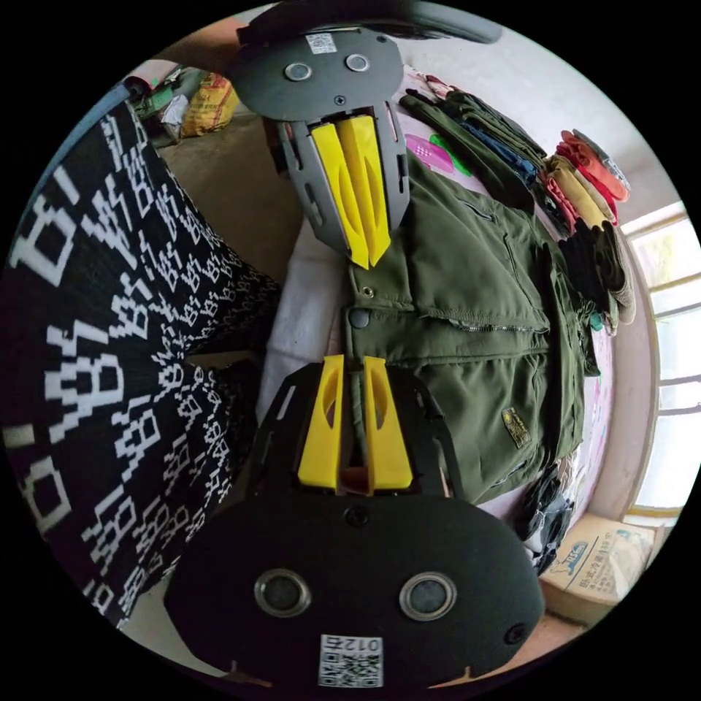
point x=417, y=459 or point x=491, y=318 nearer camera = point x=417, y=459
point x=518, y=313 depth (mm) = 271
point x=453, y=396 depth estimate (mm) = 228
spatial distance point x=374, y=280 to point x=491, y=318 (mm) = 177
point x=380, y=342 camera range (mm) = 224
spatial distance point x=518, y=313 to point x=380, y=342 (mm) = 257
